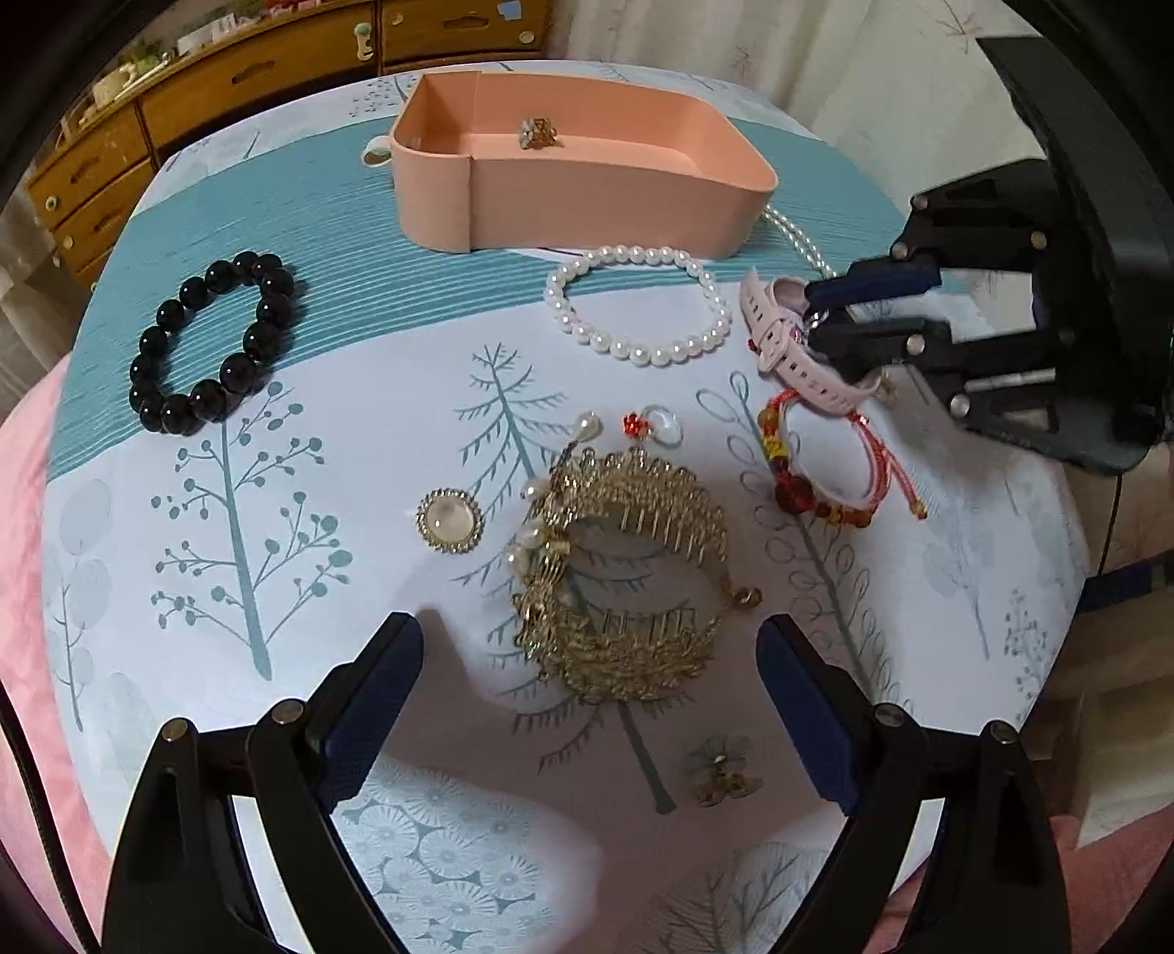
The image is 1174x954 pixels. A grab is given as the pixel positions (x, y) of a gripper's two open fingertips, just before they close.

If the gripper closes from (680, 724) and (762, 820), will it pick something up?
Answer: Yes

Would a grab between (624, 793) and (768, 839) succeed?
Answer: No

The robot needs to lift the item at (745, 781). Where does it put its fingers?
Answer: [[683, 768], [762, 794]]

